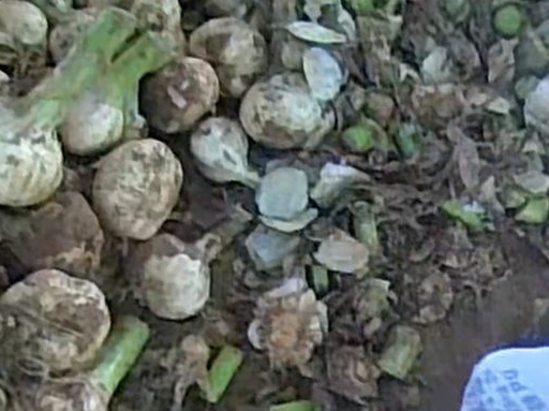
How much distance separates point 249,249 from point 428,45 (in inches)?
7.18

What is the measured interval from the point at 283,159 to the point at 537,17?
21.6 centimetres

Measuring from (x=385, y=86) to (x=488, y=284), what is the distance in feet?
0.474

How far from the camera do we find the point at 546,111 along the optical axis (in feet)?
1.866

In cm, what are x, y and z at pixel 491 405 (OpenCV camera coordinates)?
(6.7, 6.2, 26.2)

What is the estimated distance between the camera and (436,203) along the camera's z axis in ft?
1.770

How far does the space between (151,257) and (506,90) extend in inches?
10.52

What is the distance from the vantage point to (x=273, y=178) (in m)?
0.545

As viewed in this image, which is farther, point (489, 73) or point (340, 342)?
point (489, 73)

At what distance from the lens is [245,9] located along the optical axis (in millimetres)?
599

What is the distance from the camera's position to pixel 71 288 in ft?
1.395

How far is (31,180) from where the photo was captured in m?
0.417

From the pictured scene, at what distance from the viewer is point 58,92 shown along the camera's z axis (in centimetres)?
42.0

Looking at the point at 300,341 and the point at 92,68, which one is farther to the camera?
the point at 300,341

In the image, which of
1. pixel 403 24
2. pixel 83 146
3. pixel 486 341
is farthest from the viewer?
pixel 403 24

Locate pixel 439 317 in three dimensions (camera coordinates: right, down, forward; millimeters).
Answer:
(101, 69, 522)

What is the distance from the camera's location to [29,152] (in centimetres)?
41.7

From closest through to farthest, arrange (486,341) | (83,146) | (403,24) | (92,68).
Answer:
(92,68), (83,146), (486,341), (403,24)

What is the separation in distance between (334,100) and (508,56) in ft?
0.421

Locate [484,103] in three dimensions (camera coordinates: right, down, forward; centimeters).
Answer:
(14.1, -6.8, 56.7)

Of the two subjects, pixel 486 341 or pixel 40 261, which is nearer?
pixel 40 261

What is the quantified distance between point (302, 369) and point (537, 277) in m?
0.166

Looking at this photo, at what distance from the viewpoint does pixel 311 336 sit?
498 millimetres
